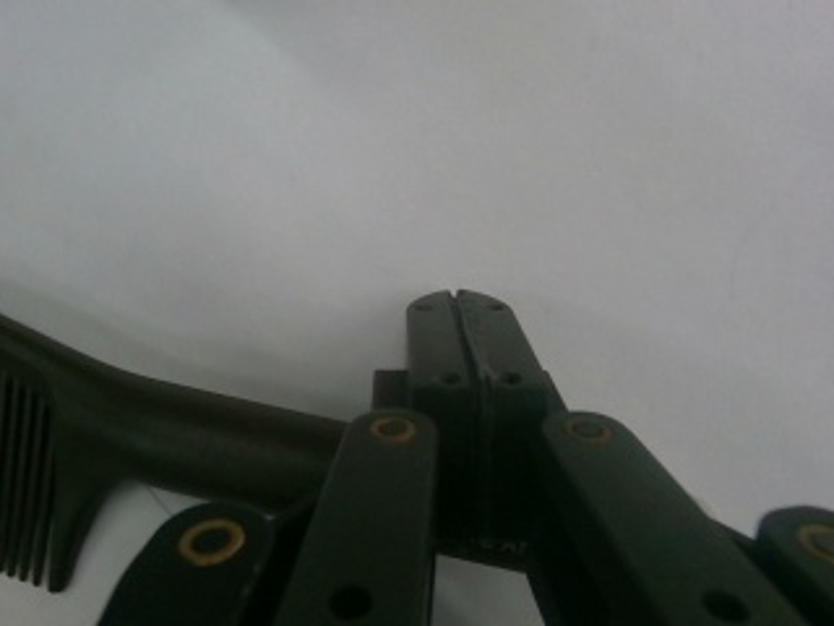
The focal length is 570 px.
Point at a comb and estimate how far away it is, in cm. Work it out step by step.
Position in the image: (3, 426)
Edge pixels: (21, 581), (93, 360)
Size in the image = √((93 − 21)² + (581 − 360)²) = 232 px
Real size ≈ 4.0 cm
Depth = focal length × real size ÷ size in the image = 570 × 4.0 ÷ 232 = 9.8 cm
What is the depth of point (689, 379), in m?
0.110
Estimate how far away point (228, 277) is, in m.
0.116
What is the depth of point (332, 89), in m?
0.121
